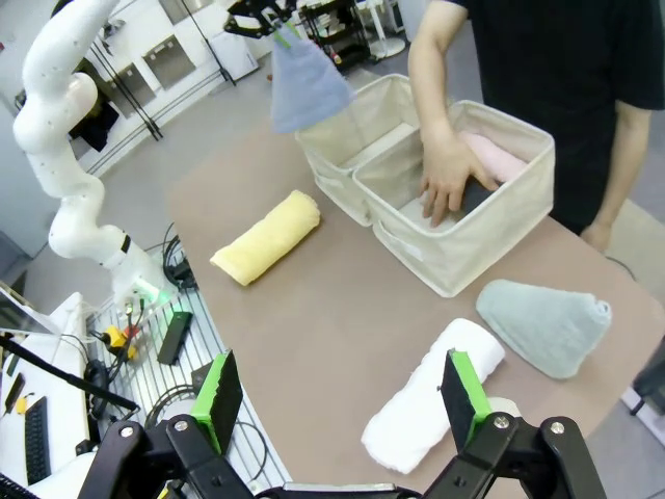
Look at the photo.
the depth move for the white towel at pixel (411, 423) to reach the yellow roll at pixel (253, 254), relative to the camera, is farther
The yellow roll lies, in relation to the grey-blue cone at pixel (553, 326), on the left side of it in the image.
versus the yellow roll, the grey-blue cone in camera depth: closer
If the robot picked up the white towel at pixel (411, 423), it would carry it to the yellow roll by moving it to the left in the frame.
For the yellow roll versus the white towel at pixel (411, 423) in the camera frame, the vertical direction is up.
